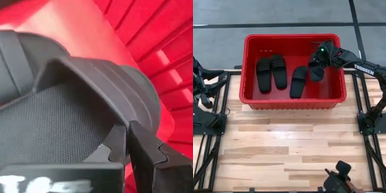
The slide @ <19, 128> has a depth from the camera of 13 cm.
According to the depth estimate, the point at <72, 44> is 27 cm from the camera.
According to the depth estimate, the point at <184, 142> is 24 cm from the camera.
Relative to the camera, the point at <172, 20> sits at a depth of 19 cm.
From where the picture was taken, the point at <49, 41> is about 23 cm away.
